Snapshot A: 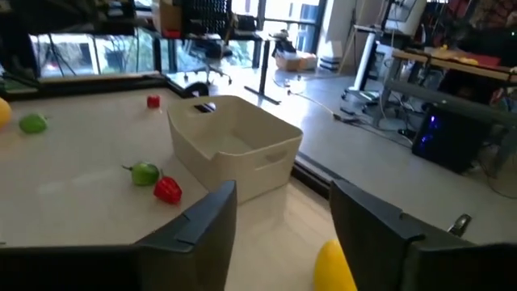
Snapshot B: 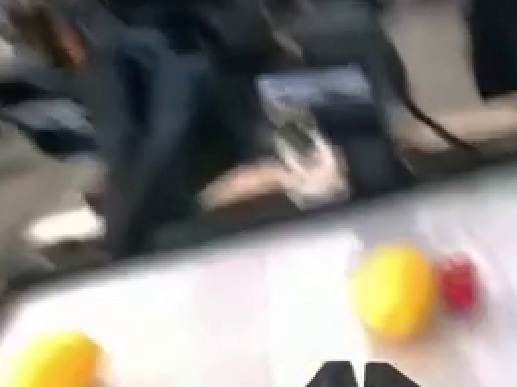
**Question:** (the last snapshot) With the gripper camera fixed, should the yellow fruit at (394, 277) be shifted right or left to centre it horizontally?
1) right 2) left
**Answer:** 2

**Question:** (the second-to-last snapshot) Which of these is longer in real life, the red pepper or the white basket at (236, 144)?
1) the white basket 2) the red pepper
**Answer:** 1

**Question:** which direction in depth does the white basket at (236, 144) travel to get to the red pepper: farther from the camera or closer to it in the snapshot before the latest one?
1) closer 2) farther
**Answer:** 1

